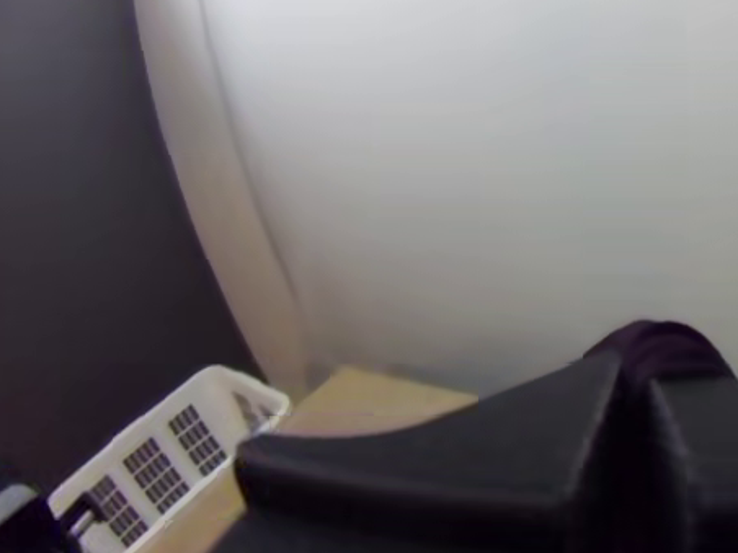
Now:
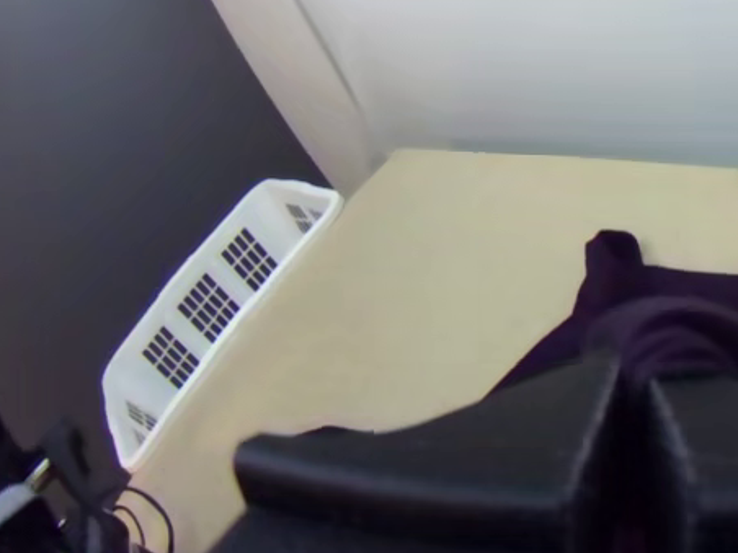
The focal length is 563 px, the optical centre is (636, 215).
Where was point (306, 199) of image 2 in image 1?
[254, 394]
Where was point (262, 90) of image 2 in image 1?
[209, 271]
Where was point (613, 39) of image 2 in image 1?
[536, 303]
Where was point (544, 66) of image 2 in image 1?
[477, 315]
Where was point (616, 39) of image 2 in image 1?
[539, 304]
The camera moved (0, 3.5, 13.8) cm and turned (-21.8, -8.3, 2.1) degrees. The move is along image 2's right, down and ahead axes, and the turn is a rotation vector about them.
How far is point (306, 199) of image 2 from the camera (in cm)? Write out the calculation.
Same point in image 1: (254, 394)
Lens distortion: too large to triangulate
Estimated depth ≈ 85.5 cm
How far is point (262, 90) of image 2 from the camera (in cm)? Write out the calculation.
Same point in image 1: (209, 271)
Lens distortion: too large to triangulate
Estimated depth ≈ 137.9 cm
